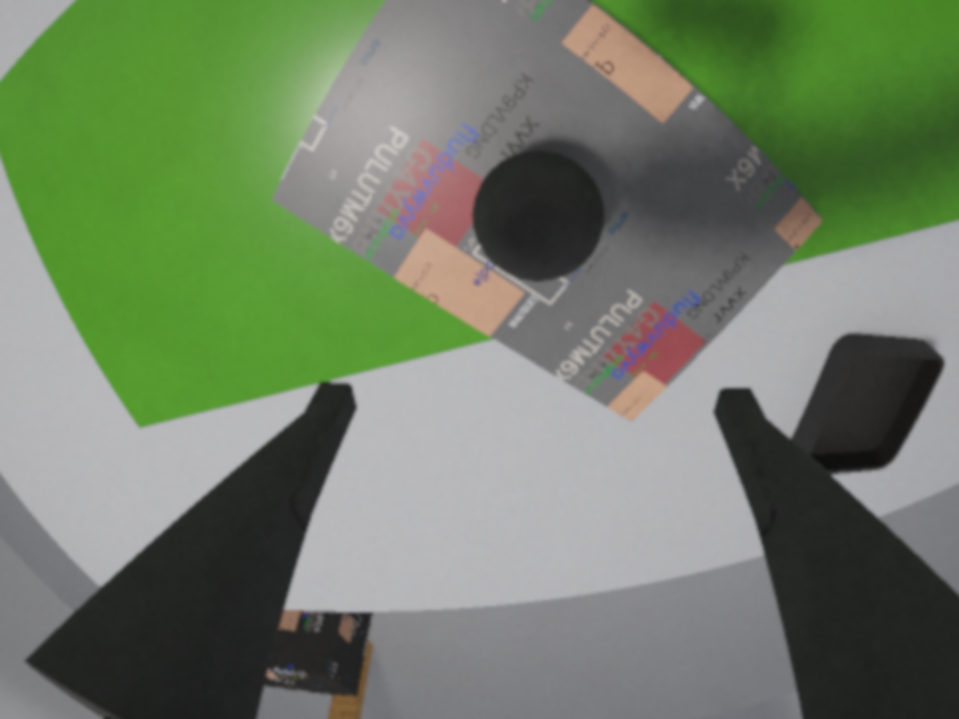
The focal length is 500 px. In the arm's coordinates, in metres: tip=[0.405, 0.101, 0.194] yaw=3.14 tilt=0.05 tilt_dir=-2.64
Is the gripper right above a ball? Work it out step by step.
Ball: pixel (539, 215)
Spot straight below the gripper: (527, 248)
Offset right in the picture ≈ 0.004 m
Offset up in the picture ≈ 0.013 m
Picture right, in the arm's axes = (cos(yaw), sin(yaw)) = (cos(3.14), sin(3.14)) = (-1.000, 0.002)
Picture up, in the arm's axes = (-sin(yaw), cos(yaw)) = (-0.002, -1.000)
Move = offset right × picture right + offset up × picture up = 0.004 × (-1.000, 0.002) + 0.013 × (-0.002, -1.000) = (-0.004, -0.013) m
Target = tip + move = (0.405, 0.101) + (-0.004, -0.013) = (0.401, 0.088) m
Length of the move = √((-0.004)² + (-0.013)²) = 0.014 m
Lined up (within 0.02 m)? 0.014 < 0.02, so yes
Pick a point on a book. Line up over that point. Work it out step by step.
Book: pixel (572, 90)
Spot straight below the gripper: (527, 248)
Offset right in the picture ≈ 0.022 m
Offset up in the picture ≈ 0.057 m
Picture right, in the arm's axes = (cos(yaw), sin(yaw)) = (cos(3.14), sin(3.14)) = (-1.000, 0.002)
Picture up, in the arm's axes = (-sin(yaw), cos(yaw)) = (-0.002, -1.000)
Move = offset right × picture right + offset up × picture up = 0.022 × (-1.000, 0.002) + 0.057 × (-0.002, -1.000) = (-0.022, -0.057) m
Target = tip + move = (0.405, 0.101) + (-0.022, -0.057) = (0.383, 0.044) m
Length of the move = √((-0.022)² + (-0.057)²) = 0.061 m
Lined up before moving (within 0.02 m)? 0.061 ≥ 0.02, so no
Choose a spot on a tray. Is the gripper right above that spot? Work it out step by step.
Tray: pixel (866, 402)
Spot straight below the gripper: (527, 248)
Offset right in the picture ≈ 0.263 m
Offset up in the picture ≈ -0.144 m
Picture right, in the arm's axes = (cos(yaw), sin(yaw)) = (cos(3.14), sin(3.14)) = (-1.000, 0.002)
Picture up, in the arm's axes = (-sin(yaw), cos(yaw)) = (-0.002, -1.000)
Move = offset right × picture right + offset up × picture up = 0.263 × (-1.000, 0.002) + (-0.144) × (-0.002, -1.000) = (-0.263, 0.145) m
Target = tip + move = (0.405, 0.101) + (-0.263, 0.145) = (0.142, 0.246) m
Length of the move = √((-0.263)² + 0.145²) = 0.300 m
Lined up (within 0.02 m)? 0.300 ≥ 0.02, so no
